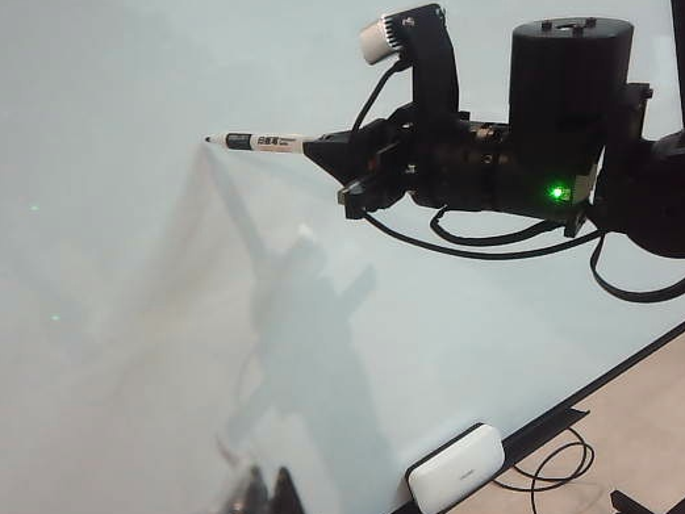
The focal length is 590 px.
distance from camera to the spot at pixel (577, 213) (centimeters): 35.0
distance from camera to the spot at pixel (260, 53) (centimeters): 53.8
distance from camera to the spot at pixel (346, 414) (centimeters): 66.7
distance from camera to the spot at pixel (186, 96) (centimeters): 51.7
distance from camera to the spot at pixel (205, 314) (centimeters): 56.8
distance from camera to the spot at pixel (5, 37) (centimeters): 44.8
